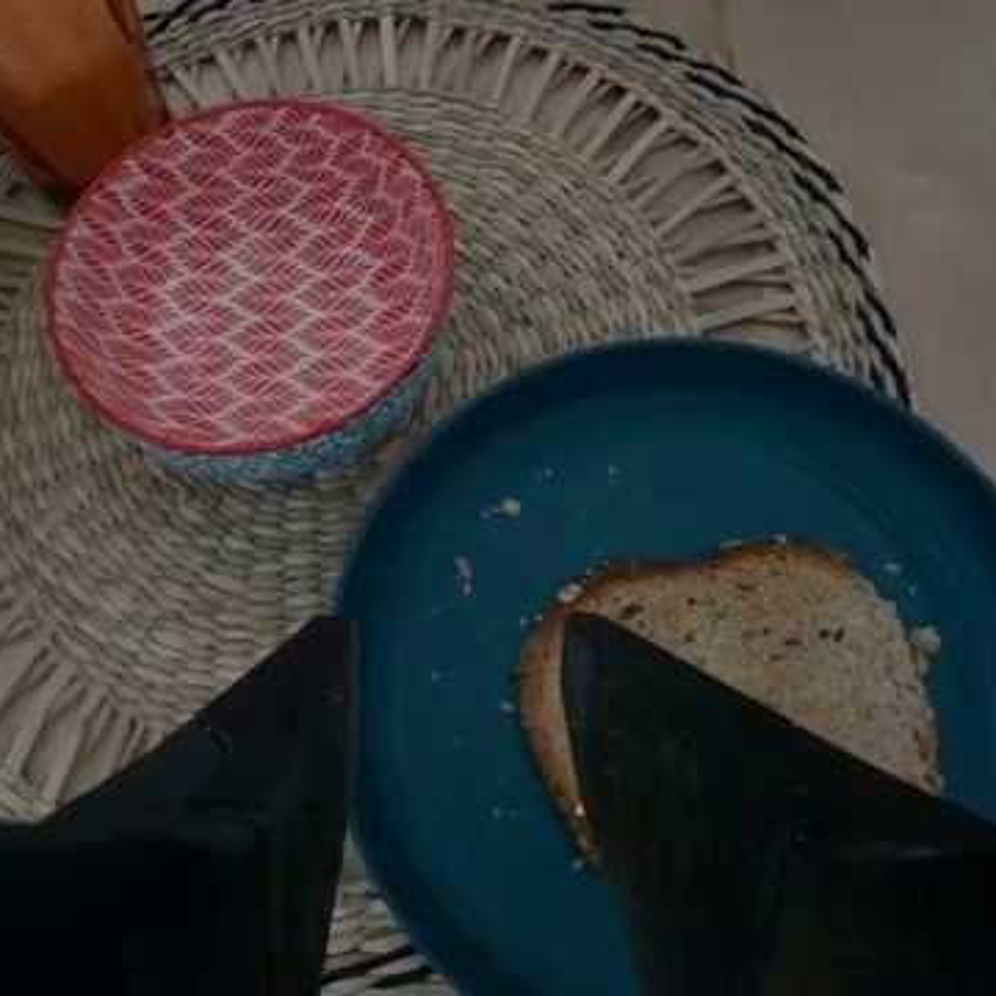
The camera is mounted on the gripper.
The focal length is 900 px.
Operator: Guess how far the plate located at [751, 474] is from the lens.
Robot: 27.4 cm
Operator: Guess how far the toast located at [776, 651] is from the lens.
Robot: 25.3 cm
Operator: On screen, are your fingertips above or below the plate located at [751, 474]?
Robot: Below
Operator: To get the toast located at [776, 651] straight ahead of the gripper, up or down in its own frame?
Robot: Down
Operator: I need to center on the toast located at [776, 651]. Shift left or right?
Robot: Right
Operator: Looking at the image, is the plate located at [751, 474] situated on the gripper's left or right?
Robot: Right
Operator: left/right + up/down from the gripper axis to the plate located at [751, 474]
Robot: Right by 9.9 cm, down by 2.9 cm
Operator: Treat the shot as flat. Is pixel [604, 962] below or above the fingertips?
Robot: Below
